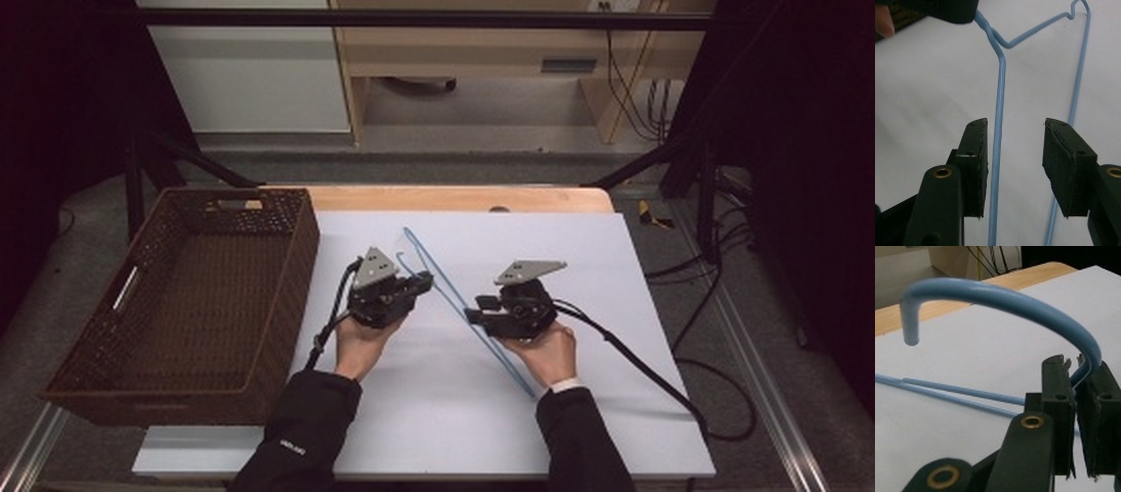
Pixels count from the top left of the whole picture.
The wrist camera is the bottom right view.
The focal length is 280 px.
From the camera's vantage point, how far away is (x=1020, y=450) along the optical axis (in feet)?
0.20

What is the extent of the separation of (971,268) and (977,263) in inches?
2.17

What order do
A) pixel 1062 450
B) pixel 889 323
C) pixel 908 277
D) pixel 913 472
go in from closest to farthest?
pixel 1062 450
pixel 913 472
pixel 889 323
pixel 908 277

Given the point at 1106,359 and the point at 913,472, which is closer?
the point at 913,472

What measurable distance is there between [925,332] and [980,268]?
1348 millimetres

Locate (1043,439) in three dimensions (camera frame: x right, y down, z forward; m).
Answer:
(0.011, 0.017, 0.064)

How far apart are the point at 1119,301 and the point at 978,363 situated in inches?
9.94

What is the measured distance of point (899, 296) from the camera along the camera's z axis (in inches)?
64.44

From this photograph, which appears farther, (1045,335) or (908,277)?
(908,277)

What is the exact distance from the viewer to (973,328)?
0.34m

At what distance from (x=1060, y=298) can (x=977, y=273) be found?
1.30m

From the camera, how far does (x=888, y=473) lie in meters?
0.21

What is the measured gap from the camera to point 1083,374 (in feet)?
0.30

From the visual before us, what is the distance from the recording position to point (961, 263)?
1.66m

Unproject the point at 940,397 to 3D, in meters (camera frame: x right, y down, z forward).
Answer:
(-0.050, 0.025, 0.257)

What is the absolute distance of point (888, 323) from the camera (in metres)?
0.38

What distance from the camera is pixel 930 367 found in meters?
0.29
